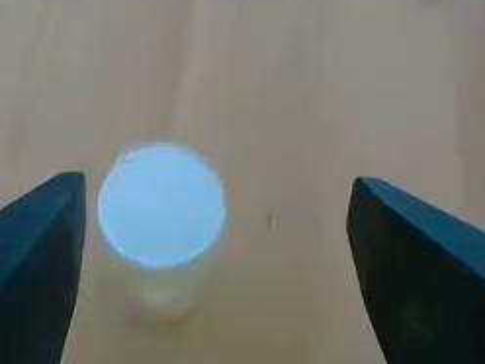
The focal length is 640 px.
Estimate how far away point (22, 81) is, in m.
0.220
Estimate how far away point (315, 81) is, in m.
0.219
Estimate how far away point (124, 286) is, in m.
0.183
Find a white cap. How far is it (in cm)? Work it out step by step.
Pixel: (163, 196)
Edges: (98, 206), (223, 206)
Apparent size = 223 - 98 = 125 px
Physical size ≈ 2.6 cm
Depth = focal length · physical size / apparent size = 640 · 2.6 / 125 = 13.3 cm
